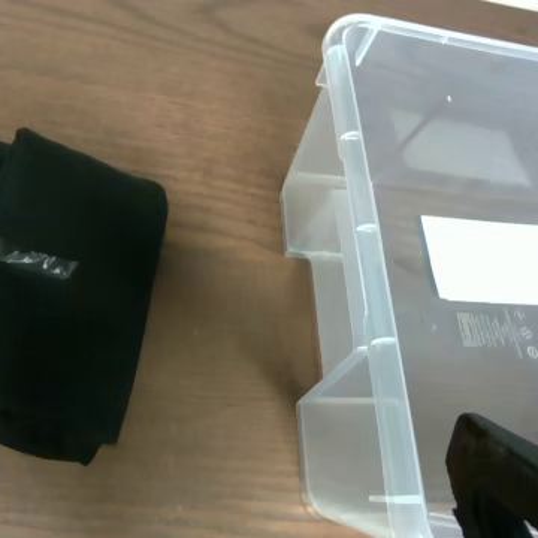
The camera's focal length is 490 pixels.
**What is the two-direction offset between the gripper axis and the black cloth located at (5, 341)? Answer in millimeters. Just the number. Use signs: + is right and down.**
(-100, 66)

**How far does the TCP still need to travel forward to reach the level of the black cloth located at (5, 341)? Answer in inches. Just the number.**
5.1

